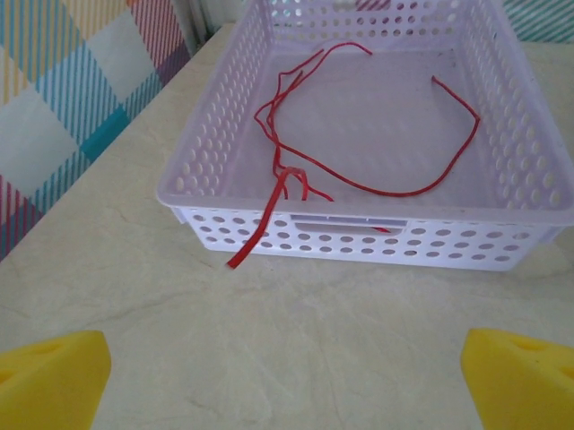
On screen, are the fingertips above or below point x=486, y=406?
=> above
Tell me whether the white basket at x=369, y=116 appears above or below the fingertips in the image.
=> above
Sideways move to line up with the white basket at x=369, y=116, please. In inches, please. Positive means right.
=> 3.7
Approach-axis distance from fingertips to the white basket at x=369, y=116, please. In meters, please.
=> 0.312
